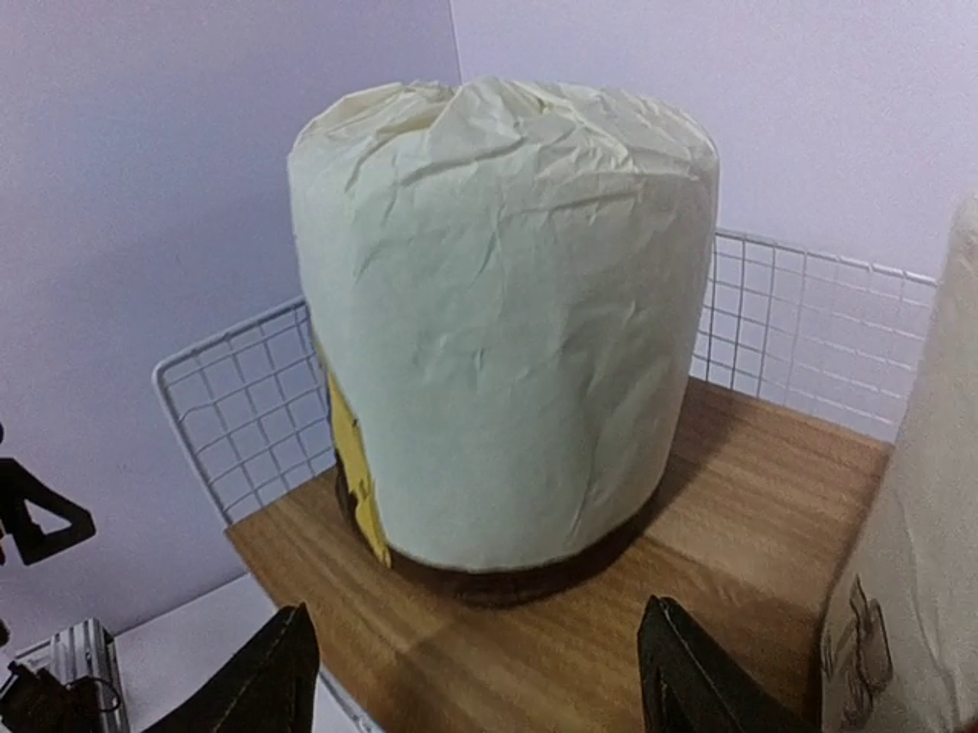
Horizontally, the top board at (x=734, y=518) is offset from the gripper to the right.
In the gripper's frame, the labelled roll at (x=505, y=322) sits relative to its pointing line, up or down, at 5.3 centimetres up.
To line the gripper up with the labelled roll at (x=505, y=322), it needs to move 0.6 centimetres to the right.
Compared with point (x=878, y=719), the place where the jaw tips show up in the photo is higher.
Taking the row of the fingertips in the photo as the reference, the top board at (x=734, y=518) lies above it.
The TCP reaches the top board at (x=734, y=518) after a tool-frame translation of 8.3 centimetres to the right, 2.2 centimetres down and 5.2 centimetres forward.
